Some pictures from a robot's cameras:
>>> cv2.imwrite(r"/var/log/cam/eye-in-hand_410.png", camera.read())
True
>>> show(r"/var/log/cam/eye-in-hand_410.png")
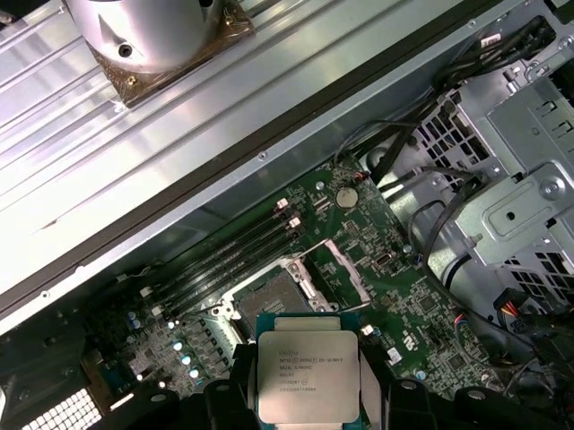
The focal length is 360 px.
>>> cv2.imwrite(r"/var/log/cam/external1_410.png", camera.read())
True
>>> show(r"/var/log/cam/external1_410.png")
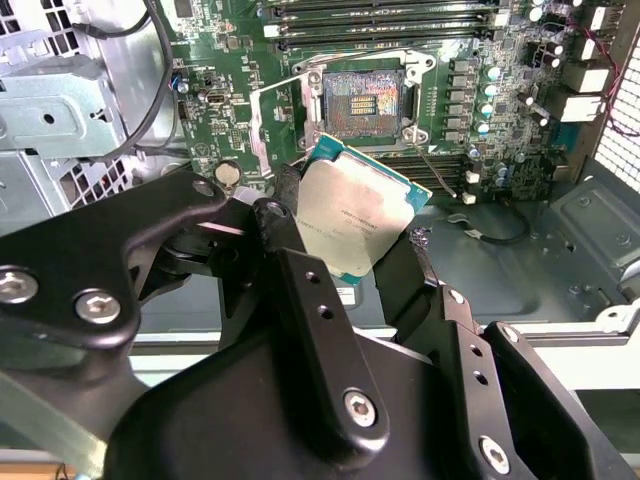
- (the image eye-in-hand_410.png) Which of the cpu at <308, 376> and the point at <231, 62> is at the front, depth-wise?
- the cpu at <308, 376>
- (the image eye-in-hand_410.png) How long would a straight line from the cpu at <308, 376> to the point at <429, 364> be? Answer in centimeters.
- 22.6 centimetres
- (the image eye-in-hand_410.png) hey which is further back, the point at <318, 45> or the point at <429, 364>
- the point at <318, 45>
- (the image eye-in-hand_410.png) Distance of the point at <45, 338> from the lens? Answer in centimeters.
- 24.7 centimetres
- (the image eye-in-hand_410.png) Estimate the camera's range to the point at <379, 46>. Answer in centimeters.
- 37.0 centimetres
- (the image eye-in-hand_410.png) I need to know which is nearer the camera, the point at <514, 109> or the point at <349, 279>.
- the point at <514, 109>
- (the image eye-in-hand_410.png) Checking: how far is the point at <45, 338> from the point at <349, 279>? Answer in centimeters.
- 24.4 centimetres
